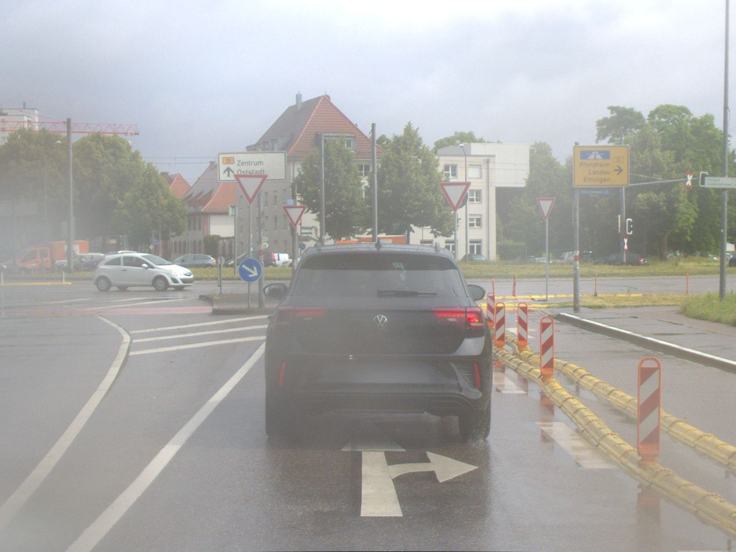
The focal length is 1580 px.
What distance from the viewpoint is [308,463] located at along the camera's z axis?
11.6m

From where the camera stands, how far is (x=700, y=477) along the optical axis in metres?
10.4

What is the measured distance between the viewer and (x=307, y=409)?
1157cm

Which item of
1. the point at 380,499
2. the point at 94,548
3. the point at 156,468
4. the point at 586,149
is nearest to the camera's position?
the point at 94,548

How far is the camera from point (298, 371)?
1172cm

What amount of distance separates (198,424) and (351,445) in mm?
2168

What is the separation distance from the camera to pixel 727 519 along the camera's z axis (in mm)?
8656

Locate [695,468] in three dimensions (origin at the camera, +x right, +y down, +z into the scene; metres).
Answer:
(2.16, 1.26, 10.37)

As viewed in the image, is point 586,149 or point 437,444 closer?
point 437,444

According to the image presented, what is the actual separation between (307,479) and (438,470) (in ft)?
3.14

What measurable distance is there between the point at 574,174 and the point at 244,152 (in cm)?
887

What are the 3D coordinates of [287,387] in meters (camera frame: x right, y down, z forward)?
(-0.60, 0.83, 11.75)

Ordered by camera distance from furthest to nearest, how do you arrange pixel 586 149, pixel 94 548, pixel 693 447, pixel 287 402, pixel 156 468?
pixel 586 149 > pixel 693 447 > pixel 287 402 > pixel 156 468 > pixel 94 548

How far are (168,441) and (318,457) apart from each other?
1114mm

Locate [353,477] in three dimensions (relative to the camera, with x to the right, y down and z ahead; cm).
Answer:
(-11, 146, 1156)

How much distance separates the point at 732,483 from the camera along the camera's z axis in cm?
1033

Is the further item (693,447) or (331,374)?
(693,447)

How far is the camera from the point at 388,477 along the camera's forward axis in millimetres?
10523

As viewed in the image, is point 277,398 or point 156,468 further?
point 277,398

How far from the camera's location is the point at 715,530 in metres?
8.99

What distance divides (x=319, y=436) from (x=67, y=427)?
9.63 feet

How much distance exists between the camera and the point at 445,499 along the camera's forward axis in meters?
9.64

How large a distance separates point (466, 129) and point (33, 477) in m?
32.6
